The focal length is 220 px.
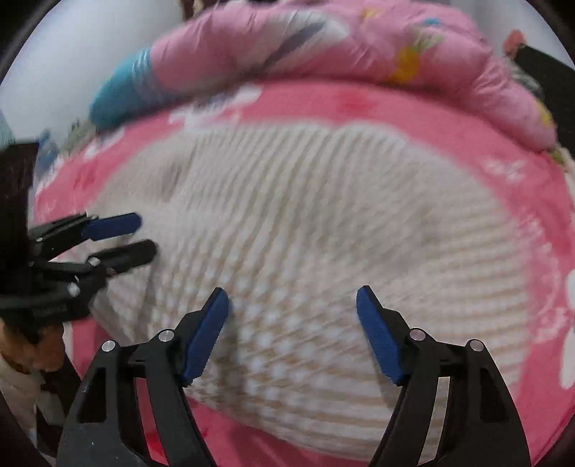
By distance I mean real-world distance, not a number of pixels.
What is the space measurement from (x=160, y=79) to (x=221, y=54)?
0.637ft

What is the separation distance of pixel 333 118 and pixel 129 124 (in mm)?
643

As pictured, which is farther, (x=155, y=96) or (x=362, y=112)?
(x=155, y=96)

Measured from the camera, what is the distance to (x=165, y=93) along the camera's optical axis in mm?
497

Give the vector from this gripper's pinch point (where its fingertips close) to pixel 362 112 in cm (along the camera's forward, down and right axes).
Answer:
(22.4, -26.3, 12.4)

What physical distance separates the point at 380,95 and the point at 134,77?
2.308 ft

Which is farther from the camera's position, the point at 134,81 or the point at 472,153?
the point at 134,81

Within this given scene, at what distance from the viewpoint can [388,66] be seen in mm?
386

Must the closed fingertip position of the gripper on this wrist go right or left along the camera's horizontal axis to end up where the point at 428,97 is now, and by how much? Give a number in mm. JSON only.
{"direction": "right", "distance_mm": 342}

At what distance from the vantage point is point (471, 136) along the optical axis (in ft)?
1.008

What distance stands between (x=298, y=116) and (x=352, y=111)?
0.102m

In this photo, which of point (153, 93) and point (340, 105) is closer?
point (340, 105)

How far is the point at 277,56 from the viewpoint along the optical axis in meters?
0.450

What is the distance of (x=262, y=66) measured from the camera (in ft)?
1.628

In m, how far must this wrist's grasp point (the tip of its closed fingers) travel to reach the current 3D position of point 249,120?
0.353

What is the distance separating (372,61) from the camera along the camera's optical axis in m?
0.385

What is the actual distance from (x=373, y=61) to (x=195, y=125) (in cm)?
43.5

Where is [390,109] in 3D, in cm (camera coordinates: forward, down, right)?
(36.0, -24.9, 19.0)

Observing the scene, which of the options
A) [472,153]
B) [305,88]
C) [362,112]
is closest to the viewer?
[472,153]

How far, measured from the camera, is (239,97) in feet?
1.491

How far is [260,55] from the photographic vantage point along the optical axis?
0.453 metres

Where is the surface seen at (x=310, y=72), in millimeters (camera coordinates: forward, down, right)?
(480, -437, 44)

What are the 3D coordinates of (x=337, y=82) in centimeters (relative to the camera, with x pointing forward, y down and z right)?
(45.2, -38.2, 10.9)

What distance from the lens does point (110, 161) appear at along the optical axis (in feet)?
1.234

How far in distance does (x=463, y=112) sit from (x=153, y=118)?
0.841 meters

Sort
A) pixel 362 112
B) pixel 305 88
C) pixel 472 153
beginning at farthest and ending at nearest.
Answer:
pixel 305 88 → pixel 362 112 → pixel 472 153
